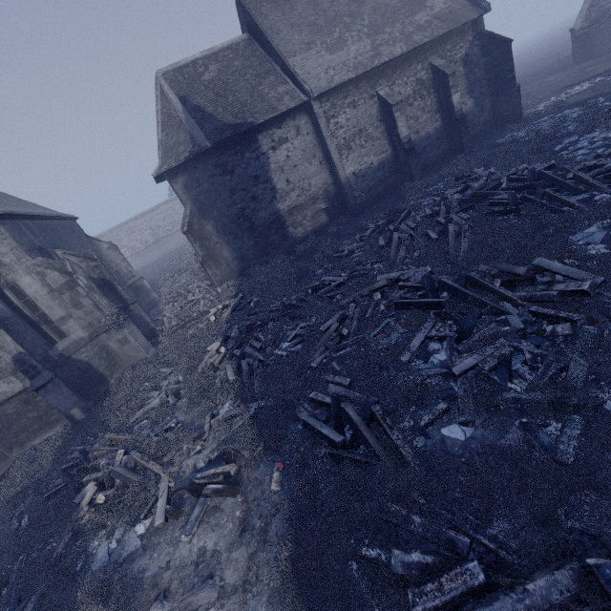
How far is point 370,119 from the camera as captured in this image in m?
18.1

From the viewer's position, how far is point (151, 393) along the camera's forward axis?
1075cm

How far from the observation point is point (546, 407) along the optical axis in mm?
4516

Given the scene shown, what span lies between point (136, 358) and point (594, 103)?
86.4 feet

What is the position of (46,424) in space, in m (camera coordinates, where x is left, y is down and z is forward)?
(9.72, 4.46, 11.46)

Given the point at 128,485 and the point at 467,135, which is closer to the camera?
the point at 128,485

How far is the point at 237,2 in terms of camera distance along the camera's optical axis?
17.4 meters

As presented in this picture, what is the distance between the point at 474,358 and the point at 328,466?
3383 mm

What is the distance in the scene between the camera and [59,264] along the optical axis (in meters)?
11.8

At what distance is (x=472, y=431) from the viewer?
491cm

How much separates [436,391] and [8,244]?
582 inches

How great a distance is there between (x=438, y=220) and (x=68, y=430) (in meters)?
15.8

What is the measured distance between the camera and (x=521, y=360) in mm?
5531

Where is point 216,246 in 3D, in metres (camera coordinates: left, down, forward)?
(5.53, -3.64, 18.94)

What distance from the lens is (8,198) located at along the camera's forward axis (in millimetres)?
16047

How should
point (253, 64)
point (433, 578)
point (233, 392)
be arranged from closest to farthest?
point (433, 578) → point (233, 392) → point (253, 64)

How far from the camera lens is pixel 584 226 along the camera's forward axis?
7926 mm

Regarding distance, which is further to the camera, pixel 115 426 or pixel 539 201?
pixel 115 426

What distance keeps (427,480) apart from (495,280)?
480 cm

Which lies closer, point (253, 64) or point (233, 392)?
point (233, 392)

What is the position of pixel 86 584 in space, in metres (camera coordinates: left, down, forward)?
(3.78, 4.81, 5.27)

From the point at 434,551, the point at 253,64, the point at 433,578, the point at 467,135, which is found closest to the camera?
the point at 433,578

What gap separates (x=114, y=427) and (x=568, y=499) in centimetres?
1150
